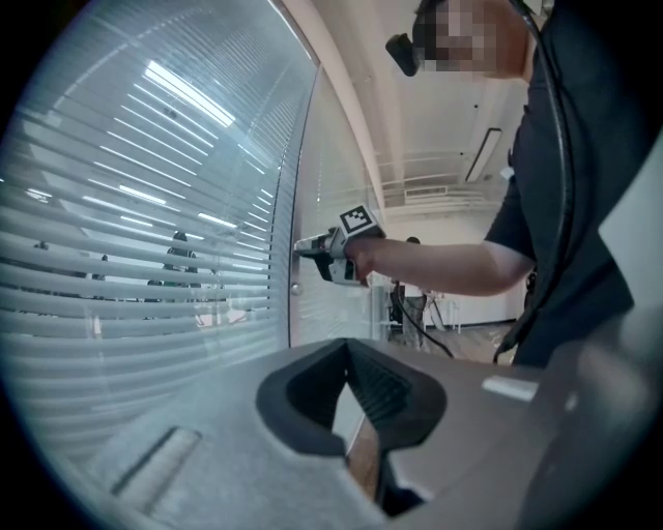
- The surface at x=451, y=233 closer than 200 inches to the lens? Write 1 for yes and 0 for no.
= 1
- How far back from the lens is the surface at x=289, y=344? I need it in inches.
= 13.5
- Which is farther from the spot the photo was taken from, the surface at x=376, y=138 or the surface at x=423, y=260?
= surface at x=376, y=138
- Let me know the depth of the surface at x=275, y=211. I need it in inches.
= 13.6
- Need depth of the surface at x=465, y=154 from the camera. I need it in inches.
= 75.9
- how far away is the surface at x=233, y=356 from the camera in this shot
I need it in inches.
= 9.1
